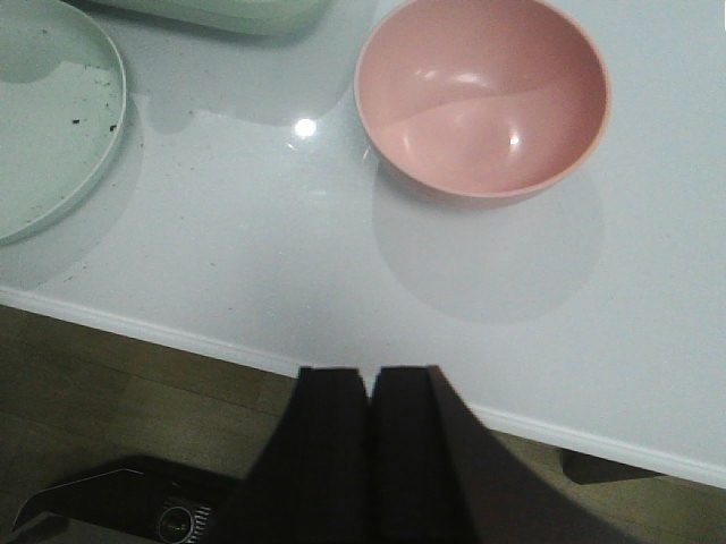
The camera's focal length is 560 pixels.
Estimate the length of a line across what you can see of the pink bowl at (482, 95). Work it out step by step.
Actual size: about 13.7 cm
Opposite edges: (356, 98), (608, 98)
Apparent size = 608 - 356 = 252 px
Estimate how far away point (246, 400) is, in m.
1.167
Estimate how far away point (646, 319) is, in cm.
31.3
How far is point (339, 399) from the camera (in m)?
0.094
